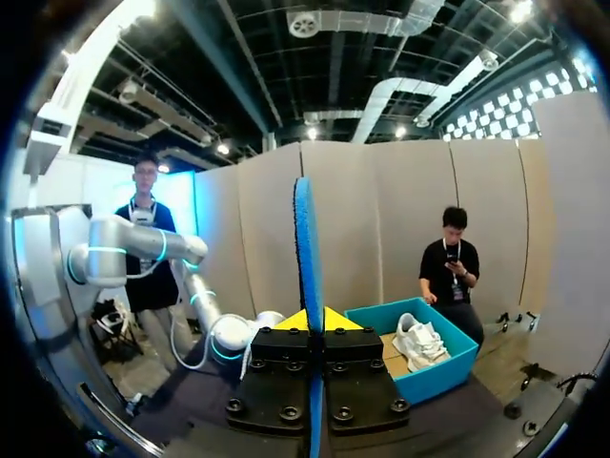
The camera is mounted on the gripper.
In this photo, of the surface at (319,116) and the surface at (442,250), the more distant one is the surface at (319,116).
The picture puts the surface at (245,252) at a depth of 1.98 m.
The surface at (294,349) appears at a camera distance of 0.07 m.
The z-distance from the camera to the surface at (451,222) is 1.21 m.
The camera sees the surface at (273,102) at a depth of 4.37 m.
